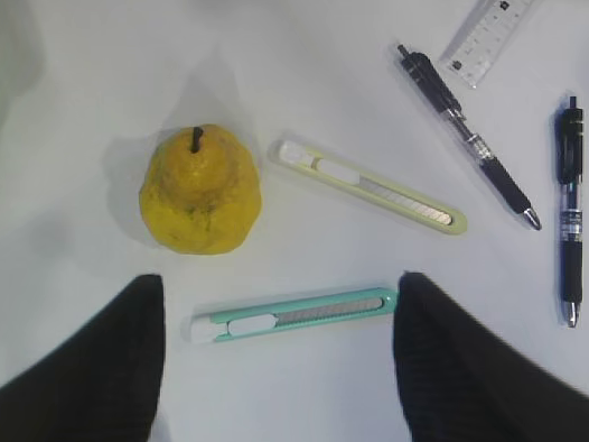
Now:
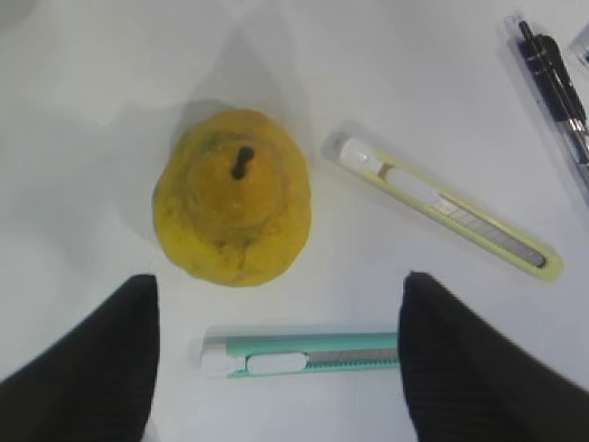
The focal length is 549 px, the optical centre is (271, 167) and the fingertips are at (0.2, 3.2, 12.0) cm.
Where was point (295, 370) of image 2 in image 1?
[267, 330]
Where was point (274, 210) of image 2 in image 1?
[227, 179]
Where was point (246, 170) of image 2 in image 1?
[199, 144]
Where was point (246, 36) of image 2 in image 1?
[200, 77]
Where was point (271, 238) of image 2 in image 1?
[228, 205]
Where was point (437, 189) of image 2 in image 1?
[358, 172]
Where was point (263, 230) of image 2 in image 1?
[221, 198]
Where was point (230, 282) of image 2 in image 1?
[203, 247]
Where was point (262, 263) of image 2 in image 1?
[224, 225]
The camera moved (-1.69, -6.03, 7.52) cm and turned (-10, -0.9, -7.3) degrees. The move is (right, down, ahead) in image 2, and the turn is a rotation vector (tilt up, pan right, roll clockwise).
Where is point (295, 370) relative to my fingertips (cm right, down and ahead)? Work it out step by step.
Match in image 1: (267, 330)
Lens distortion: small
Corrected for the turn = (267, 330) rotated by (10, 0.9, 7.3) degrees = (262, 229)
Disparity in y = 229 - 370 = -141 px
Pixels from centre = 229 - 167 = 62 px
Depth = (focal length * move down - pixels from centre * move ahead) / disparity = (549 * (-6.03) - 62 * 7.52) / (-141) = (-3310.47 - 466.24) / (-141) = -3776.71 / (-141) = 26.8 cm
Right of the camera = (x - centre x) * depth / focal length = (295 - 271) * 26.8 / 549 = 1.2 cm
Down from the camera = (y - centre y) * depth / focal length = (370 - 167) * 26.8 / 549 = 9.9 cm
Offset = (right, down, depth) - fingertips = (1.2, 9.9, 26.8) - (0.2, 3.2, 12.0) = (1.0, 6.7, 14.8) cm
Between the fingers? no
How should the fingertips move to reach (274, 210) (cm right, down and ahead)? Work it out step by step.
Match in image 1: (227, 179)
Lens distortion: small
Corrected for the turn = (227, 179) rotated by (10, 0.9, 7.3) degrees = (240, 78)
Disparity in y = 78 - 210 = -132 px
Pixels from centre = 78 - 167 = -89 px
Depth = (focal length * move down - pixels from centre * move ahead) / disparity = (549 * (-6.03) - (-89) * 7.52) / (-132) = (-3310.47 - (-669.28)) / (-132) = -2641.19 / (-132) = 20.0 cm
Right of the camera = (x - centre x) * depth / focal length = (274 - 271) * 20.0 / 549 = 0.1 cm
Down from the camera = (y - centre y) * depth / focal length = (210 - 167) * 20.0 / 549 = 1.6 cm
Offset = (right, down, depth) - fingertips = (0.1, 1.6, 20.0) - (0.2, 3.2, 12.0) = (-0.1, -1.6, 8.0) cm
Between the fingers? no
